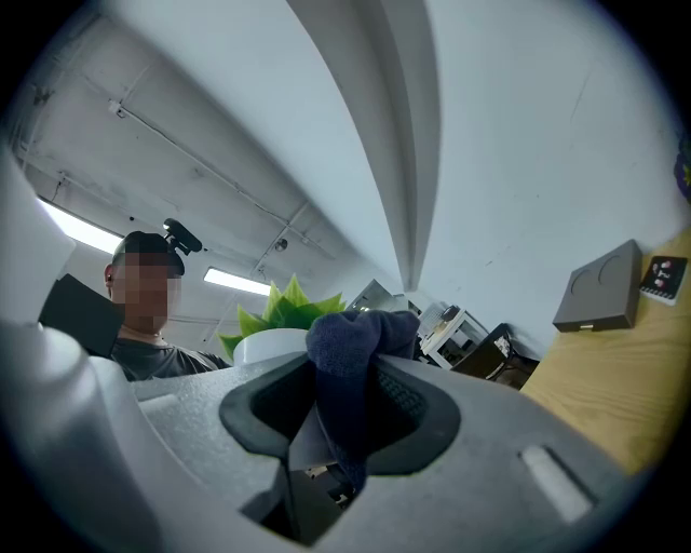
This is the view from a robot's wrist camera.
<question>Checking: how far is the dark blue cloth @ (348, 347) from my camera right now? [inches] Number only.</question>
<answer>3.5</answer>
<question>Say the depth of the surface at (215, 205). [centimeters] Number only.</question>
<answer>148.5</answer>
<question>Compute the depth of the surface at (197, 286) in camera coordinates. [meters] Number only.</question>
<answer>1.893</answer>
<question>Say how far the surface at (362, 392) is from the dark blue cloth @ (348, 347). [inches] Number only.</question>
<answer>1.3</answer>
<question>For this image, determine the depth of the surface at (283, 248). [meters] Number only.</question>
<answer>2.158</answer>
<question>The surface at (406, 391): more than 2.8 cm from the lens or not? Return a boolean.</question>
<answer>true</answer>
